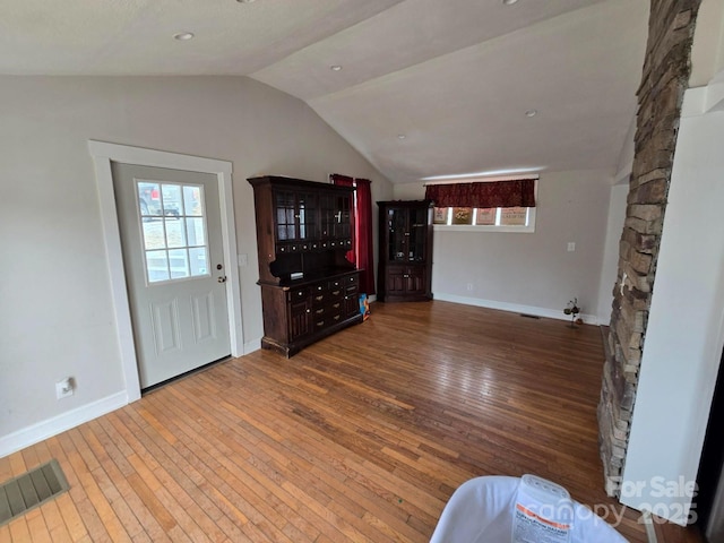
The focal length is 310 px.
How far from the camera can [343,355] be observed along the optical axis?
3451 millimetres

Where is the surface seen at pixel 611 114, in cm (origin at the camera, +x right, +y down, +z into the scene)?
(251, -158, 314)

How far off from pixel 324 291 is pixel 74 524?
8.85 feet

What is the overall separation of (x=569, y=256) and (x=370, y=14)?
4.13 metres

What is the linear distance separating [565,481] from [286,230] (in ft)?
10.2

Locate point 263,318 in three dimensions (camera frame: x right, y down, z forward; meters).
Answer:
(-1.15, 0.55, 3.64)

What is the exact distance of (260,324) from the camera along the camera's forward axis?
3629mm

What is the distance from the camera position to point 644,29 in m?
2.23

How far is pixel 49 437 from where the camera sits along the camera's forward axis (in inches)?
86.0

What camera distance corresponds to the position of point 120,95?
2.33 m

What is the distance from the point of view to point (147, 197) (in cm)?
262

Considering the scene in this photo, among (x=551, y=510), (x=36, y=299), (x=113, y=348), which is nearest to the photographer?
(x=551, y=510)

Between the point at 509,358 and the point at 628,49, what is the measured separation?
9.40 ft

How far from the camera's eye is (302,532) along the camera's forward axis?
152 cm

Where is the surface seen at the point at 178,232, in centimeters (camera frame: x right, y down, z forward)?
(-167, -36, 285)

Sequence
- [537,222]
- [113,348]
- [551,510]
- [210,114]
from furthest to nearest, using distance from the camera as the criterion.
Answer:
1. [537,222]
2. [210,114]
3. [113,348]
4. [551,510]

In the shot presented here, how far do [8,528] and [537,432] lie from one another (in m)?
3.08

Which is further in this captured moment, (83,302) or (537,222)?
(537,222)

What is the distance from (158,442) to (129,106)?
2.47 m

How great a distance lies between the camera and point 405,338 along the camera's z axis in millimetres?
3922

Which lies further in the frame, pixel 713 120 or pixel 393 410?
pixel 393 410

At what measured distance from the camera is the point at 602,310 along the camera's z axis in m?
4.38
